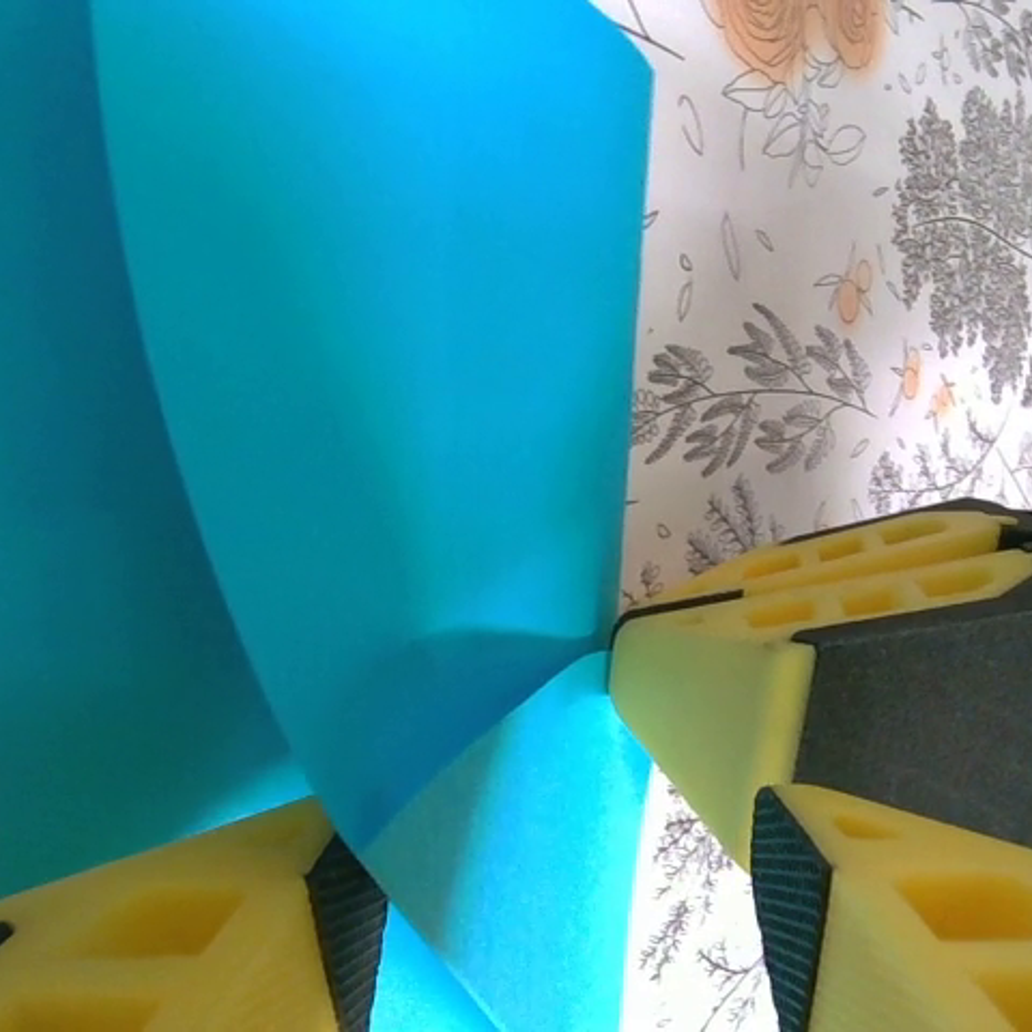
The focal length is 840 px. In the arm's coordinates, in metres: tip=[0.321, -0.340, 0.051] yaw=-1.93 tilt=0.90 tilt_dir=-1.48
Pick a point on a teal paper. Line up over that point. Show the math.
Teal paper: at (510, 861)
Going straight down, the gripper lands at: (449, 776)
Offset right in the picture ≈ 0.013 m
Offset up in the picture ≈ -0.018 m
Picture right, in the arm's axes = (cos(yaw), sin(yaw)) = (cos(-1.93), sin(-1.93)) = (-0.352, -0.936)
Picture up, in the arm's axes = (-sin(yaw), cos(yaw)) = (0.936, -0.352)
Move = offset right · picture right + offset up · picture up = 0.013 · (-0.352, -0.936) + (-0.018) · (0.936, -0.352) = (-0.021, -0.006) m
New position = tip + move = (0.321, -0.340) + (-0.021, -0.006) = (0.300, -0.346) m
Length of the move = √((-0.021)² + (-0.006)²) = 0.022 m
Already lined up (within 0.02 m)? 0.022 ≥ 0.02, so no
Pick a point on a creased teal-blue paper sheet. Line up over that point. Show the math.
Creased teal-blue paper sheet: at (304, 542)
Going straight down, the gripper lands at: (449, 776)
Offset right in the picture ≈ -0.017 m
Offset up in the picture ≈ 0.032 m
Picture right, in the arm's axes = (cos(yaw), sin(yaw)) = (cos(-1.93), sin(-1.93)) = (-0.352, -0.936)
Picture up, in the arm's axes = (-sin(yaw), cos(yaw)) = (0.936, -0.352)
Move = offset right · picture right + offset up · picture up = -0.017 · (-0.352, -0.936) + 0.032 · (0.936, -0.352) = (0.036, 0.005) m
New position = tip + move = (0.321, -0.340) + (0.036, 0.005) = (0.357, -0.335) m
Length of the move = √(0.036² + 0.005²) = 0.036 m
Already lined up (within 0.02 m)? 0.036 ≥ 0.02, so no
